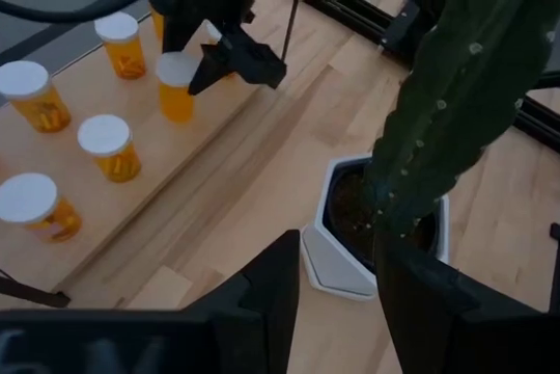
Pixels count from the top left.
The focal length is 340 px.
**Question:** Toward which side of the frame must the white cap seen at 26,195 be moved to get to the cactus seen at 482,53? Select left or right.
(A) right
(B) left
**Answer:** A

**Question:** Which direction on screen, down or up, brings the cactus seen at 482,53 to the white cap seen at 26,195?
(A) down
(B) up
**Answer:** A

**Question:** Does moving the white cap seen at 26,195 to where the cactus seen at 482,53 is mean moving it farther from the camera or closer to the camera?
(A) closer
(B) farther
**Answer:** A

